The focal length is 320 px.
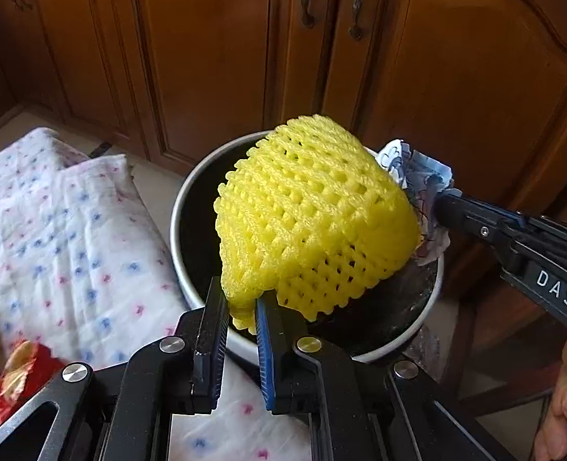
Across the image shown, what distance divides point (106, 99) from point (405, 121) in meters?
0.730

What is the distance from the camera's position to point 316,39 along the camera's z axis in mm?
394

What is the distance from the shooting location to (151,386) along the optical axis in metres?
0.060

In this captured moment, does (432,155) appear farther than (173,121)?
No

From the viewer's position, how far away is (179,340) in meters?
0.078

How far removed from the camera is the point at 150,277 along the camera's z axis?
20.2cm

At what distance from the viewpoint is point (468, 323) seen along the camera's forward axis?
0.652 m

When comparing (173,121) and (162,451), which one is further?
(173,121)

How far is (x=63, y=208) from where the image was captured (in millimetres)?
223

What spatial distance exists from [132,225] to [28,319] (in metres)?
0.114

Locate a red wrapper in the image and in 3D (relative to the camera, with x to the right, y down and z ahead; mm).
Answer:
(24, 373), at (-135, 83, 116)

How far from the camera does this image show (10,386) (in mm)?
112

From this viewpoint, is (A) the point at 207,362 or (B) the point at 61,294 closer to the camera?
(A) the point at 207,362

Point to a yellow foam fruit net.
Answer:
(312, 222)

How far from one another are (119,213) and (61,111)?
0.972m

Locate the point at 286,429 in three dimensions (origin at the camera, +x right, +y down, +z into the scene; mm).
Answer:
(6, 117, 161)

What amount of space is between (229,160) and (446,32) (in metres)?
0.331

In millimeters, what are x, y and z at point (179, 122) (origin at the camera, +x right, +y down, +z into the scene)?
(-231, -244, 659)

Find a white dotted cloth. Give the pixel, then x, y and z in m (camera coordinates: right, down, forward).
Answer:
[46,225], at (-0.196, 0.000, 0.212)

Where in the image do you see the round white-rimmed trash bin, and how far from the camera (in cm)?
(179, 222), 19.8 cm

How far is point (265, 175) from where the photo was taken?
118mm
